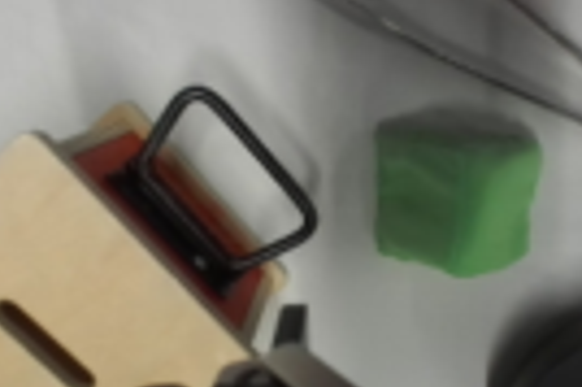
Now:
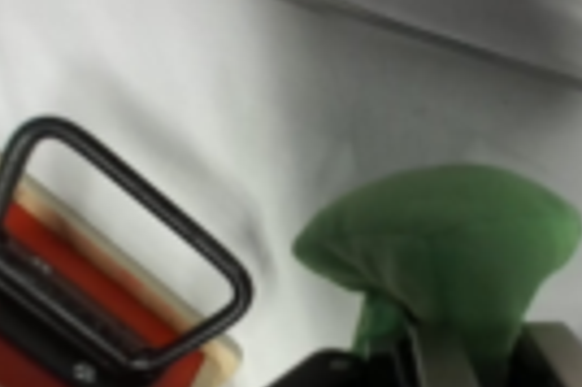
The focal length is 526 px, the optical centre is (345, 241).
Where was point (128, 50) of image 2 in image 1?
[244, 44]
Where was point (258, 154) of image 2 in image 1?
[324, 129]
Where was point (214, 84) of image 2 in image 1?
[301, 76]
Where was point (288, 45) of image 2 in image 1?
[358, 56]
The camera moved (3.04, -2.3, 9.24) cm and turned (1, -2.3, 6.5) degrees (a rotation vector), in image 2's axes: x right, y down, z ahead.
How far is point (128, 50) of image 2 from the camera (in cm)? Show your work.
In image 1: (244, 44)
Lens distortion: small
With the camera's turn undone = (244, 44) rotated by (-1, 2.3, -6.5) degrees = (245, 67)
Shift in x = 245 − 128 = 117 px
Pixels from centre = 245 − 345 = -100 px
Depth = (focal length × move right − pixels from centre × move ahead) ÷ shift = (526 × 3.04 − (-100) × 9.24) ÷ 117 = (1599.04 − (-924)) ÷ 117 = 2523.04 ÷ 117 = 21.6 cm
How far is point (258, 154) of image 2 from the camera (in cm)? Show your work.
In image 1: (324, 129)
Lens distortion: small
With the camera's turn undone = (324, 129) rotated by (-1, 2.3, -6.5) degrees = (333, 141)
Shift in x = 333 − 258 = 75 px
Pixels from centre = 333 − 345 = -12 px
Depth = (focal length × move right − pixels from centre × move ahead) ÷ shift = (526 × 3.04 − (-12) × 9.24) ÷ 75 = (1599.04 − (-110.88)) ÷ 75 = 1709.92 ÷ 75 = 22.8 cm
